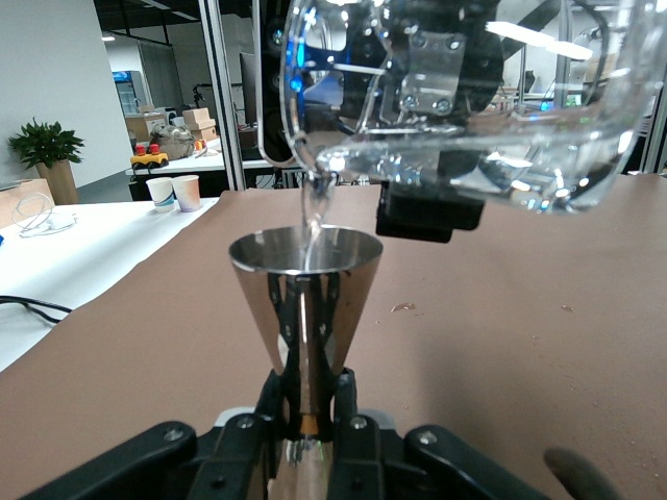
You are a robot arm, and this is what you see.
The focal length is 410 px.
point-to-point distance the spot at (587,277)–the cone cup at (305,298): 60 centimetres
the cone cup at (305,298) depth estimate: 11 centimetres
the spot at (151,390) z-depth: 42 centimetres
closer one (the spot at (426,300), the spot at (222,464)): the spot at (222,464)
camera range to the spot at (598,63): 11 centimetres
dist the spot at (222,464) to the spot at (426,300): 48 centimetres
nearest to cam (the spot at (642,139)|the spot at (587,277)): the spot at (587,277)
